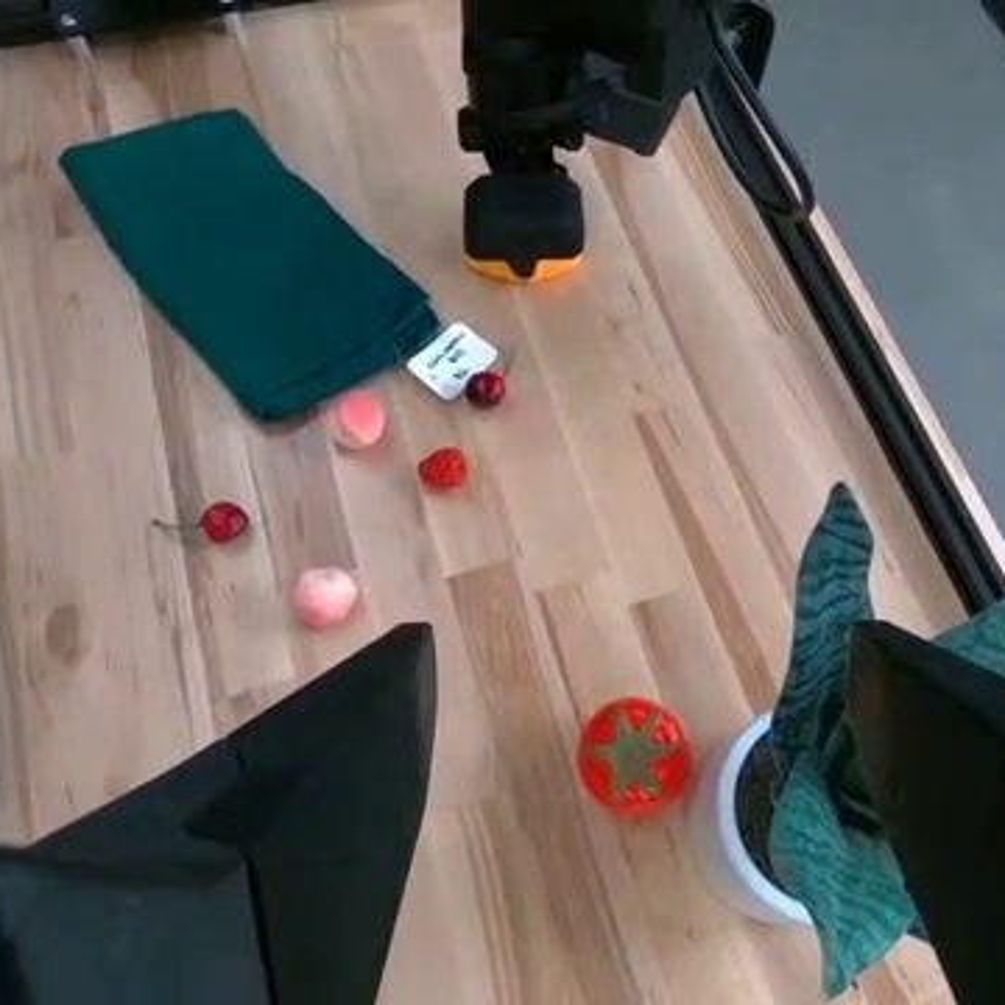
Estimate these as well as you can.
Suppose the tomato at (635, 757) and the small white tag at (453, 358) switched positions. On which side of the tomato at (635, 757) would the small white tag at (453, 358) then be, right or left?
right
From this camera angle, which side of the small white tag at (453, 358) should you search to find the tomato at (635, 757): left or right?
right
